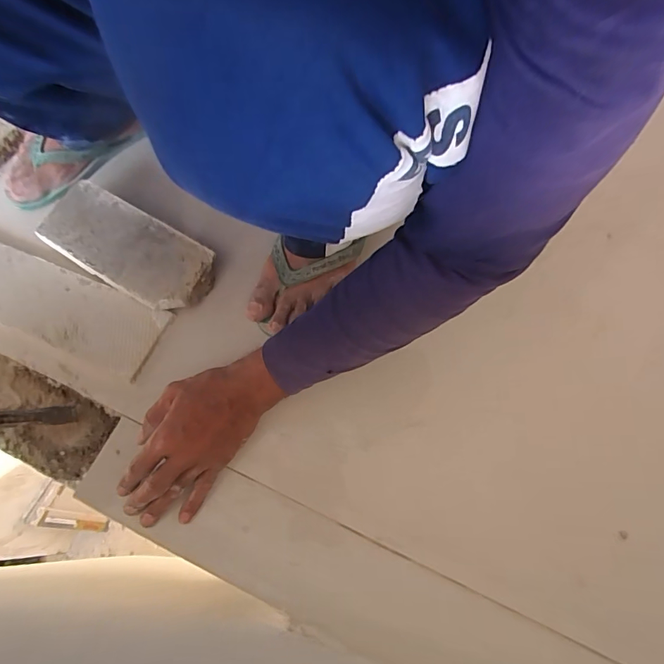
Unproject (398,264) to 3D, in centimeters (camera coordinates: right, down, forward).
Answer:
(5.1, -5.0, 32.8)

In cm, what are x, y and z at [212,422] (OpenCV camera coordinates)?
(-11.3, 8.7, 38.5)

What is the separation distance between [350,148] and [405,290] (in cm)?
19.0

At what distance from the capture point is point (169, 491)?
38.8 centimetres

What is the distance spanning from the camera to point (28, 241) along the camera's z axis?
543mm

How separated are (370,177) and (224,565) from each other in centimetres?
38.6

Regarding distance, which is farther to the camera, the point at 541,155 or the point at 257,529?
the point at 257,529

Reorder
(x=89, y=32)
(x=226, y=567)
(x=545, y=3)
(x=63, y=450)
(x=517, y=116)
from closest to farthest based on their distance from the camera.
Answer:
1. (x=545, y=3)
2. (x=517, y=116)
3. (x=89, y=32)
4. (x=226, y=567)
5. (x=63, y=450)

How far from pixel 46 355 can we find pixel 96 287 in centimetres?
9.9

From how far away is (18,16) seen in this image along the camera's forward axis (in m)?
0.302

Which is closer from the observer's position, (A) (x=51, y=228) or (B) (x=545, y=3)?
(B) (x=545, y=3)

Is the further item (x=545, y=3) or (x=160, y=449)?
(x=160, y=449)

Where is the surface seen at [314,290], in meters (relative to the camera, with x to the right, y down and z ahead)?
(-0.021, -0.046, 0.490)

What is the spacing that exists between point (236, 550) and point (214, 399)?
0.506 ft

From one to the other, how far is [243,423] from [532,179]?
0.315 meters

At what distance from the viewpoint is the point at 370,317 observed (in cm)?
34.0

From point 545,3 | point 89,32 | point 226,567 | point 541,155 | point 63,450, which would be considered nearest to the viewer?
point 545,3

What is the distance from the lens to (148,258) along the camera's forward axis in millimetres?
497

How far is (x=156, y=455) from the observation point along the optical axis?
0.372 m

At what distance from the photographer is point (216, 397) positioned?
0.391m

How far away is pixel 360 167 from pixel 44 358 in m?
0.480

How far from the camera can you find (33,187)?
0.558m

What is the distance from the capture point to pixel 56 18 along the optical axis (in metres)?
0.313
